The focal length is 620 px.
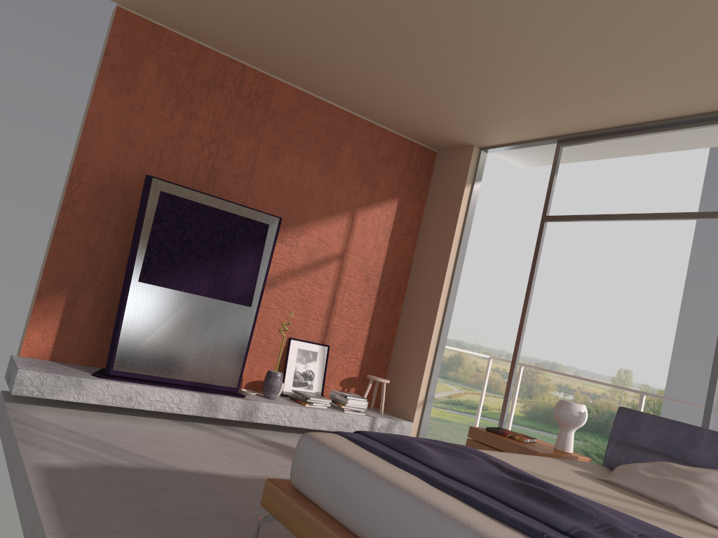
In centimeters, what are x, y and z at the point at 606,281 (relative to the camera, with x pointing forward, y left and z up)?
(2262, -899, -45)

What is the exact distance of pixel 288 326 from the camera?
5.99 m

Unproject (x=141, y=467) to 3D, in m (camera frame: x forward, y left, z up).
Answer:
(3.61, 1.26, -1.15)

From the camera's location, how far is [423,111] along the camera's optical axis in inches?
228

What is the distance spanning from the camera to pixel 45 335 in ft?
15.9

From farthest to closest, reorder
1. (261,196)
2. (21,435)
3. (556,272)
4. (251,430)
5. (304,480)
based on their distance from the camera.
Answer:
(556,272) → (261,196) → (251,430) → (21,435) → (304,480)

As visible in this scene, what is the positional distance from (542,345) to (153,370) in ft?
64.5

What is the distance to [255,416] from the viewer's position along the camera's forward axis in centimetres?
522

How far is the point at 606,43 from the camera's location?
3910 mm

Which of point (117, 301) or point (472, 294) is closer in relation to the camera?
point (117, 301)

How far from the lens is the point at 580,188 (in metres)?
23.1

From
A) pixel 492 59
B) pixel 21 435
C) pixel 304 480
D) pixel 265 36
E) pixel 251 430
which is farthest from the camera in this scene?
pixel 251 430

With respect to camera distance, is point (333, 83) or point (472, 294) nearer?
point (333, 83)

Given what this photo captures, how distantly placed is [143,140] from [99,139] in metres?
0.34

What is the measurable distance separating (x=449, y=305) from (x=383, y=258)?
2.78ft

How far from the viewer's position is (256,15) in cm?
463

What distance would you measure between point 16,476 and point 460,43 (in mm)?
3823

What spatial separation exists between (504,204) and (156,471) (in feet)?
69.0

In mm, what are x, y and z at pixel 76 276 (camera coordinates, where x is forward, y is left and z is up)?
(4941, 2242, -58)

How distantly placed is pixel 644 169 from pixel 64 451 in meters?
23.4

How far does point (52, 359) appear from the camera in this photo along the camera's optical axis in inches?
192

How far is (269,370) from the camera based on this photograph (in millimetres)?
5526

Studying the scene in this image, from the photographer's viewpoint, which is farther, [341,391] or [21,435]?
[341,391]
